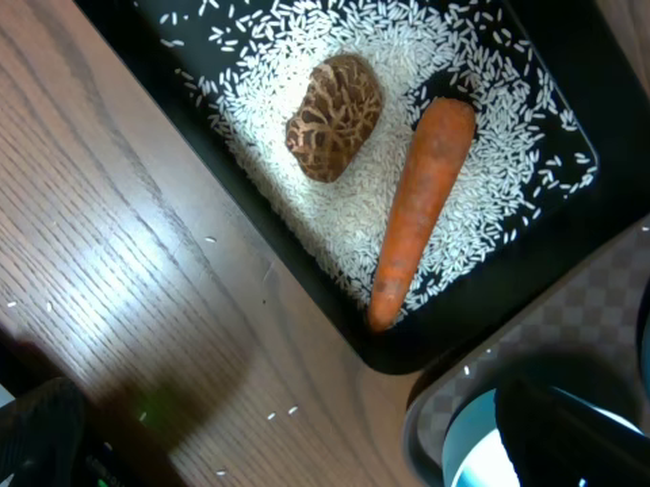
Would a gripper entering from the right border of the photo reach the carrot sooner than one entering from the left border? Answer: Yes.
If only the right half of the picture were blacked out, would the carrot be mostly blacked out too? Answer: Yes.
